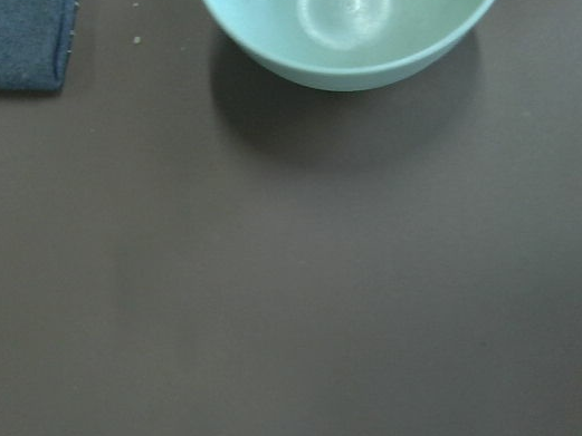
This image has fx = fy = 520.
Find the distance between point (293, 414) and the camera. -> That's 0.233 m.
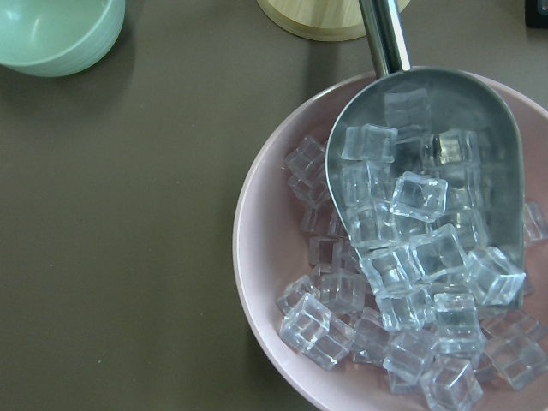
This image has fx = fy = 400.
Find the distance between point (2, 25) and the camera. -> That's 0.349 m.
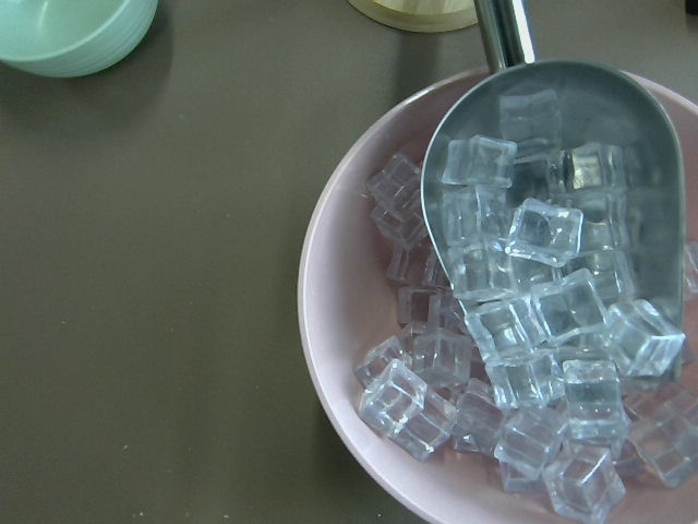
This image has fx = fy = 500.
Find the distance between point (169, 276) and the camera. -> That's 0.323 m.
